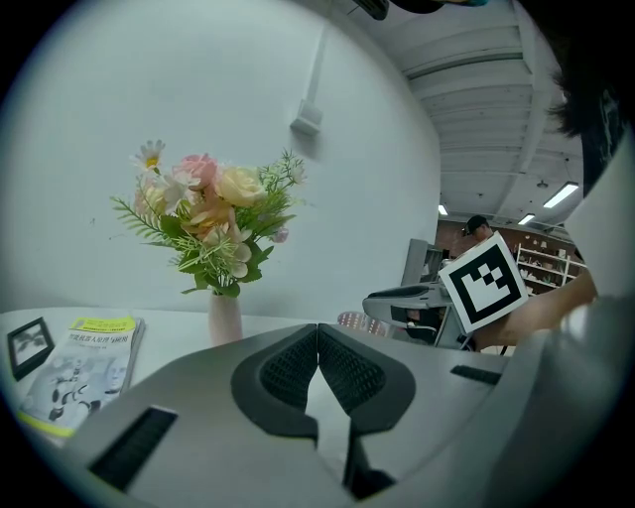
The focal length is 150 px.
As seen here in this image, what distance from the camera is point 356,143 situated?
54.0 cm

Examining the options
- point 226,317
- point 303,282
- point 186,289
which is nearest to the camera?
point 226,317

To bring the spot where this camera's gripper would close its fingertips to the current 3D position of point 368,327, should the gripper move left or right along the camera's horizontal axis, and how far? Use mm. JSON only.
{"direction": "right", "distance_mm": 89}

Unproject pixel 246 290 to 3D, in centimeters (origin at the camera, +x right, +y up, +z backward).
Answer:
(-20.2, -10.6, -40.2)

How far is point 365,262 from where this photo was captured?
735 mm

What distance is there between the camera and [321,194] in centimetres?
49.3

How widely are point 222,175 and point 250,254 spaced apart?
0.246ft

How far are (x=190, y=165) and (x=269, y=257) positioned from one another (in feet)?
1.148

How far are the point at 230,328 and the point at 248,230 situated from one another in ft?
0.623

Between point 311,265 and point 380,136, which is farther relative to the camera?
point 380,136

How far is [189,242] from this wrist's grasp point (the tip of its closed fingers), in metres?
0.133

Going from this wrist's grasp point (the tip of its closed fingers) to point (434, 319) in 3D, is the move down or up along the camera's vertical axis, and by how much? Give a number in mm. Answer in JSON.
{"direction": "down", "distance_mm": 20}

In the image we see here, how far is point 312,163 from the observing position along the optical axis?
0.442m

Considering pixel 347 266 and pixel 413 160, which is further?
pixel 413 160

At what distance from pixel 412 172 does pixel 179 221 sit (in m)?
1.305

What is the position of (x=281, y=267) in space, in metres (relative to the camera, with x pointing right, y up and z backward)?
(-0.111, -0.043, -0.458)

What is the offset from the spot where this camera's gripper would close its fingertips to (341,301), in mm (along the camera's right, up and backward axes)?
(108, -171, -571)

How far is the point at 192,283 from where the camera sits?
312mm

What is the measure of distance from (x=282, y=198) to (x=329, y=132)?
46.7cm

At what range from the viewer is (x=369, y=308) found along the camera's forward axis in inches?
7.91

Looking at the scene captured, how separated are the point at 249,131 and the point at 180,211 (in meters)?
0.368

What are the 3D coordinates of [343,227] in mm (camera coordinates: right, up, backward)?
(107, 103, -587)

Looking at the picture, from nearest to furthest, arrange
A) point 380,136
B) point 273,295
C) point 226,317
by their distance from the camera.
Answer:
1. point 226,317
2. point 273,295
3. point 380,136

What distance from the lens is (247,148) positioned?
0.321 meters

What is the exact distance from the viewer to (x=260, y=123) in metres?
0.319

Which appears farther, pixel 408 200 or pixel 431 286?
pixel 408 200

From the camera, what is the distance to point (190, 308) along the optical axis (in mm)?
313
